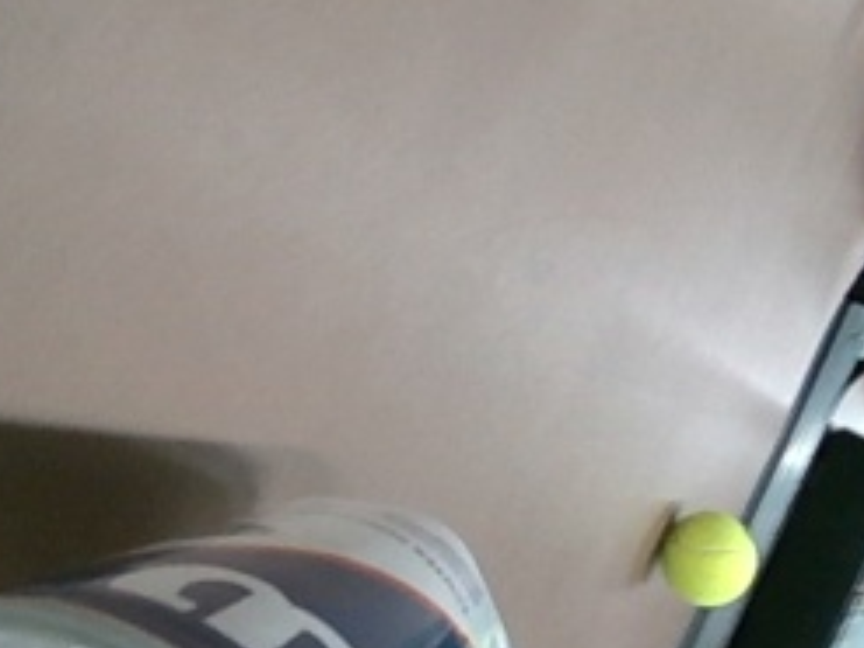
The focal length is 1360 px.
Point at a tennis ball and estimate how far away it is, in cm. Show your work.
Location: (704, 558)
Edge pixels: (686, 515), (728, 599)
Size in the image = sqrt((728 - 686)^2 + (599 - 515)^2) = 94 px
Physical size: about 7.1 cm
Distance from the camera = focal length * physical size / size in the image = 1360 * 7.1 / 94 = 102.7 cm
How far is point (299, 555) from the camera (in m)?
0.195
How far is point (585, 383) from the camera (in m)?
0.583
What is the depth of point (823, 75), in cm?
79.3
